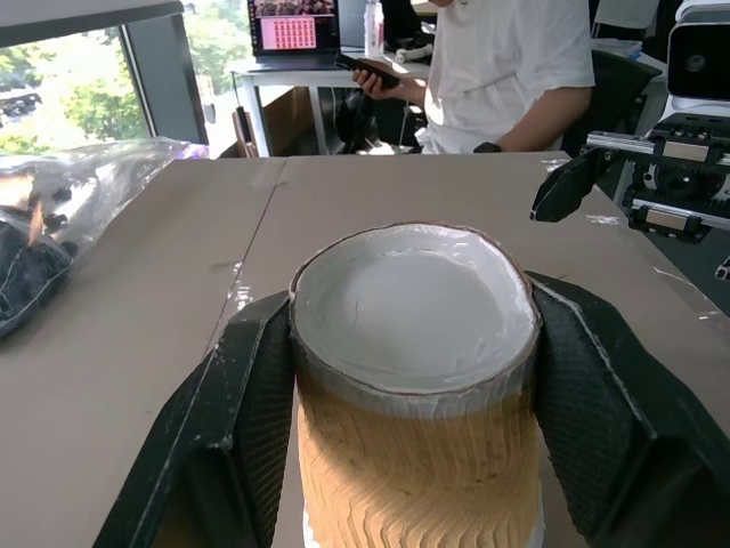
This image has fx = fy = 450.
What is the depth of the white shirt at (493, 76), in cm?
98.1
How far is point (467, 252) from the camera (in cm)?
10.3
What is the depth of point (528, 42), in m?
0.878
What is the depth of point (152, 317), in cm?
34.6
